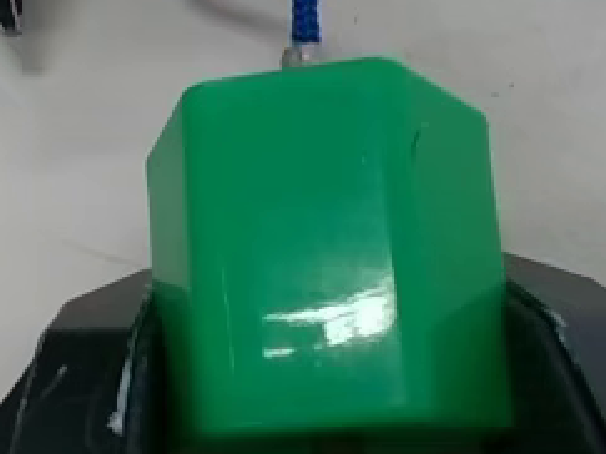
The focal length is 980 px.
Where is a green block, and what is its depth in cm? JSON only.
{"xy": [325, 228], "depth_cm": 8.0}
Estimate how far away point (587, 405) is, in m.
0.068
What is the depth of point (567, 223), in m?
0.102
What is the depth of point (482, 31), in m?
0.114
